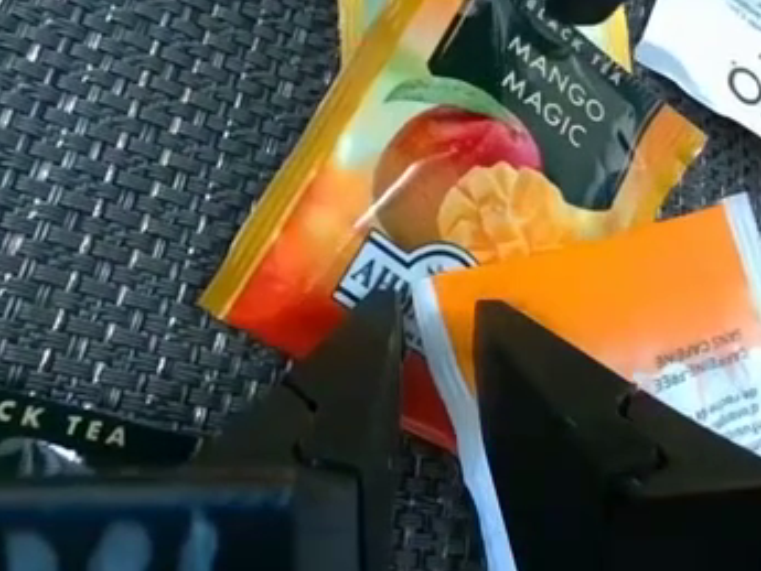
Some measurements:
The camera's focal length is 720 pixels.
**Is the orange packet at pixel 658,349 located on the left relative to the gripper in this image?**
no

